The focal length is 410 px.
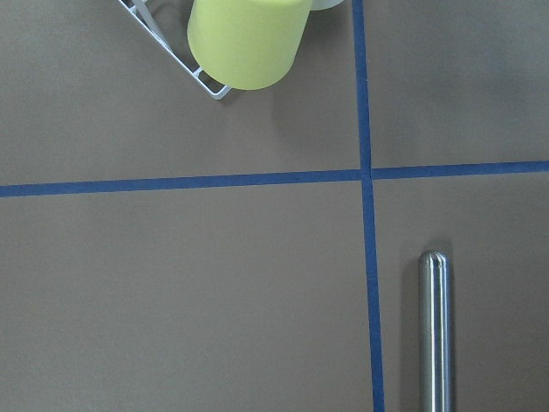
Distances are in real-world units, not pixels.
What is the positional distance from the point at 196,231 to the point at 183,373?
0.125m

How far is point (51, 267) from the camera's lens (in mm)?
357

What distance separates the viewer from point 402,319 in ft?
1.175

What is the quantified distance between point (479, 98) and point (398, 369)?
25.2 centimetres

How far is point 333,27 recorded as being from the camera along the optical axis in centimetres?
36.4

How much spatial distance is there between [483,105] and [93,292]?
384 mm

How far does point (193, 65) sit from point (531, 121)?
1.007ft

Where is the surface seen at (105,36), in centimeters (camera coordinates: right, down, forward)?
(-15.0, -15.1, 36.1)

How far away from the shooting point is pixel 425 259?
347 mm

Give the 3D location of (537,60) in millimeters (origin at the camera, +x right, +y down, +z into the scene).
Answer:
(237, -131, 365)

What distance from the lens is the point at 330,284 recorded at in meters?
0.358

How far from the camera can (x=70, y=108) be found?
1.180 feet

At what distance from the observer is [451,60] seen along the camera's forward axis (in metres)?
0.364

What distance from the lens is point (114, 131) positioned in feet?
1.180

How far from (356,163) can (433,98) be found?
91 mm

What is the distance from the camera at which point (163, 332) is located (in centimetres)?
35.6

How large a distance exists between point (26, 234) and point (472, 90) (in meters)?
0.416

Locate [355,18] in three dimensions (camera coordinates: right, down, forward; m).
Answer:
(0.073, -0.168, 0.364)
